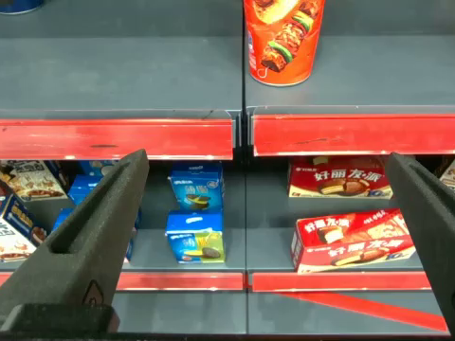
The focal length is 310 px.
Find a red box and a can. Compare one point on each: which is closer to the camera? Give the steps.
Red box: pixel (353, 240), depth: about 53.7 cm
Can: pixel (282, 20), depth: about 27.1 cm
Depths: 27.1 < 53.7
Answer: can
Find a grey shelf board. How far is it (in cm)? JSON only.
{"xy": [91, 58], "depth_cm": 36.8}
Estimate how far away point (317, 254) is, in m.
0.548
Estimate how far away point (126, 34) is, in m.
0.399
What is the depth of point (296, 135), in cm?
30.5
